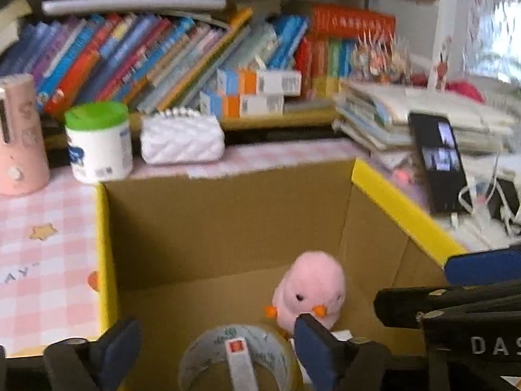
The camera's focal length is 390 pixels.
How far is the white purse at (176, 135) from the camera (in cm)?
58.3
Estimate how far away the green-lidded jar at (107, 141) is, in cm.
54.8
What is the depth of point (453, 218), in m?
0.468
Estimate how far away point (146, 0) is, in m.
0.550
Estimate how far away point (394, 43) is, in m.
0.729
